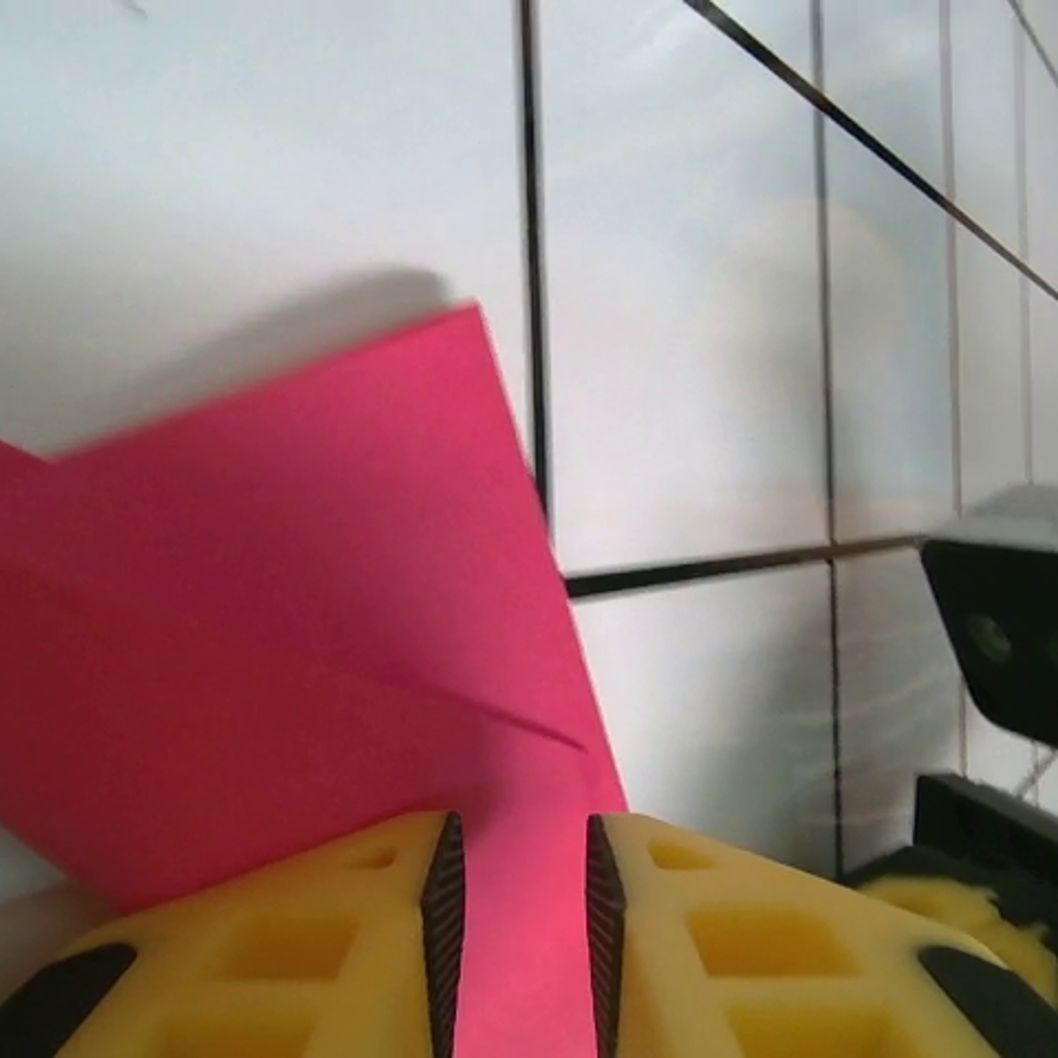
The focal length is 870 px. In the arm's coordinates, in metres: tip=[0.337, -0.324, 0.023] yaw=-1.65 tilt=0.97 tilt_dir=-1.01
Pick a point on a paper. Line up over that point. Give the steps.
Paper: pixel (327, 530)
Spot straight below the gripper: (461, 834)
Offset right in the picture ≈ -0.020 m
Offset up in the picture ≈ 0.034 m
Picture right, in the arm's axes = (cos(yaw), sin(yaw)) = (cos(-1.65), sin(-1.65)) = (-0.079, -0.997)
Picture up, in the arm's axes = (-sin(yaw), cos(yaw)) = (0.997, -0.079)
Move = offset right · picture right + offset up · picture up = -0.020 · (-0.079, -0.997) + 0.034 · (0.997, -0.079) = (0.035, 0.017) m
Goal = tip + move = (0.337, -0.324) + (0.035, 0.017) = (0.372, -0.307) m
Distance to move = √(0.035² + 0.017²) = 0.039 m
Lined up before moving (within 0.02 m)? 0.039 ≥ 0.02, so no
